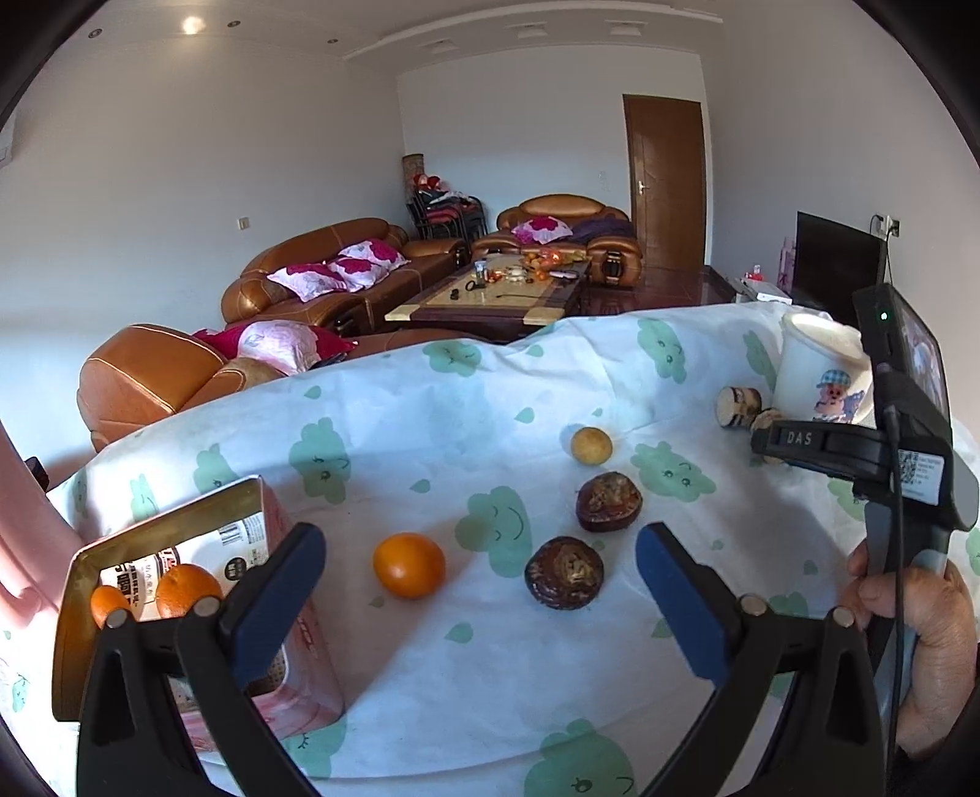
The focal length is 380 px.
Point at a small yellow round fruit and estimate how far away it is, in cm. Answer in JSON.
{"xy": [590, 444], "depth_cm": 24.6}
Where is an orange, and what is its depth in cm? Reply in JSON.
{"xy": [410, 563], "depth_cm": 17.4}
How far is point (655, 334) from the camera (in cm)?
29.4
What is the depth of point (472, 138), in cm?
344.8
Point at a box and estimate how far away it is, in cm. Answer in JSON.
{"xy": [297, 698], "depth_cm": 10.3}
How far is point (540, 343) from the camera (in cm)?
28.7
